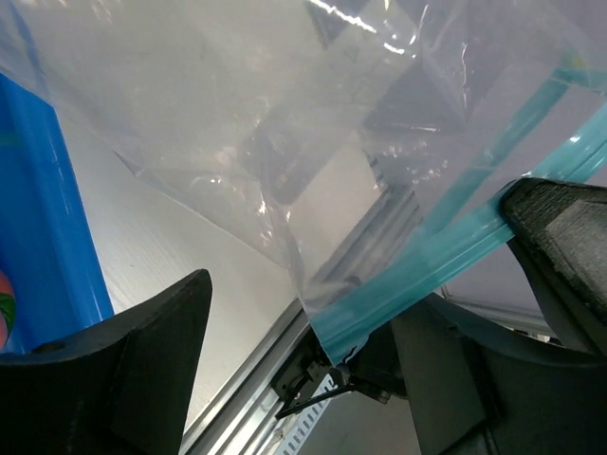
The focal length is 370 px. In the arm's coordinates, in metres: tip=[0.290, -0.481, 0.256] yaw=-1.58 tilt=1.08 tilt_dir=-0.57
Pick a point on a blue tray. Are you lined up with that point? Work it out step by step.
Blue tray: pixel (49, 261)
Spot straight below the gripper: (104, 246)
Gap right in the picture: about -0.060 m
Gap up in the picture: about -0.001 m
Picture right, in the arm's axes = (cos(yaw), sin(yaw)) = (cos(-1.58), sin(-1.58)) = (-0.009, -1.000)
Picture up, in the arm's axes = (-sin(yaw), cos(yaw)) = (1.000, -0.009)
Move = gap right * picture right + gap up * picture up = -0.060 * (-0.009, -1.000) + (-0.001) * (1.000, -0.009) = (0.000, 0.060) m
Goal = tip + move = (0.290, -0.481) + (0.000, 0.060) = (0.290, -0.421) m
Length of the move = sqrt(0.000^2 + 0.060^2) = 0.060 m
Lined up (within 0.02 m)? 0.060 >= 0.02, so no
